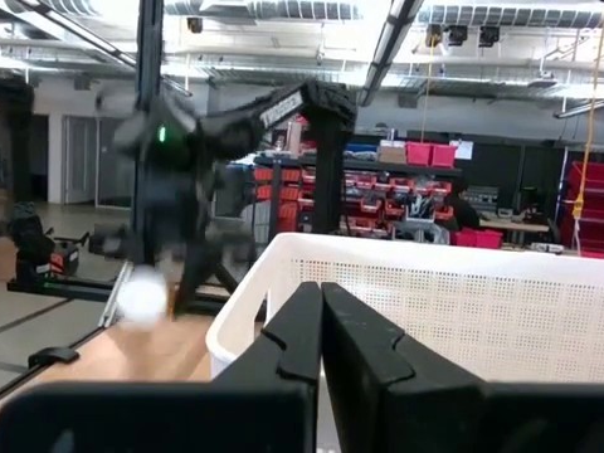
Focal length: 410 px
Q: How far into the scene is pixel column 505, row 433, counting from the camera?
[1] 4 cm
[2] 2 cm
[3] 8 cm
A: 1
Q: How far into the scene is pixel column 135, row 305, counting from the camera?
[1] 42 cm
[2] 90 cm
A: 1
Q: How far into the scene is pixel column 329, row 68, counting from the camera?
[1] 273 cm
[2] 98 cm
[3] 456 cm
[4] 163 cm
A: 3
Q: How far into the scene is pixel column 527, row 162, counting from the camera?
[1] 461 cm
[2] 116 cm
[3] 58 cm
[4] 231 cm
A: 1
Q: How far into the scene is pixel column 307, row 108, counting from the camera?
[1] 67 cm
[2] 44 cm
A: 1
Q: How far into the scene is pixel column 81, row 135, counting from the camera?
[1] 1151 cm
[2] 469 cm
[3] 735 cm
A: 2
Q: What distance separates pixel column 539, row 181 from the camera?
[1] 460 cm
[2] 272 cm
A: 1
